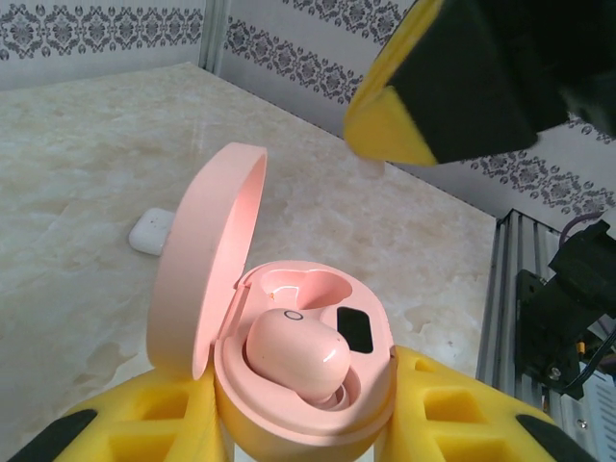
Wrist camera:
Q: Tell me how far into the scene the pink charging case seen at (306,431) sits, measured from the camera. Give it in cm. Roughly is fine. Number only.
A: 7
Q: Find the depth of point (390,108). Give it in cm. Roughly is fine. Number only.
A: 13
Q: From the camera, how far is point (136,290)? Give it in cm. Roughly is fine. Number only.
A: 34
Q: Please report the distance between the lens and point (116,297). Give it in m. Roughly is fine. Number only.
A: 0.33
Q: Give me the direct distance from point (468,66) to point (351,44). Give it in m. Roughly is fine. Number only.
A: 0.69
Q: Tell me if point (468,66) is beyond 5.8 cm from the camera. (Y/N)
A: Y
